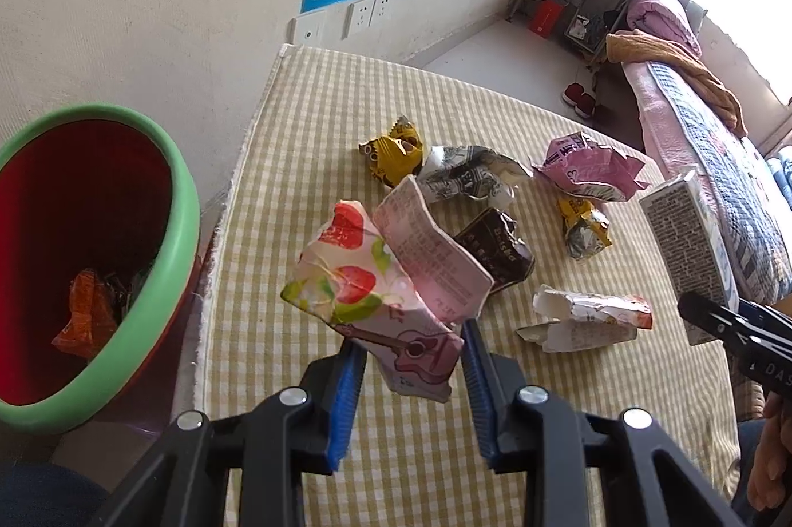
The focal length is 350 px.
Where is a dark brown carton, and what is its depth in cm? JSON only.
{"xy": [495, 252], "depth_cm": 22.4}
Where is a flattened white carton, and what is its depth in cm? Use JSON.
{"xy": [583, 326], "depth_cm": 21.3}
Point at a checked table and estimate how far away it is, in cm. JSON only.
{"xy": [418, 483], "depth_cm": 16.1}
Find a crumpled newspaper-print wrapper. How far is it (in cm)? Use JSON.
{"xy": [469, 172], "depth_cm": 24.3}
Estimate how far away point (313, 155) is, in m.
0.258
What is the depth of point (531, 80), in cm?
150.2
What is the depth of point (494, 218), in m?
0.226
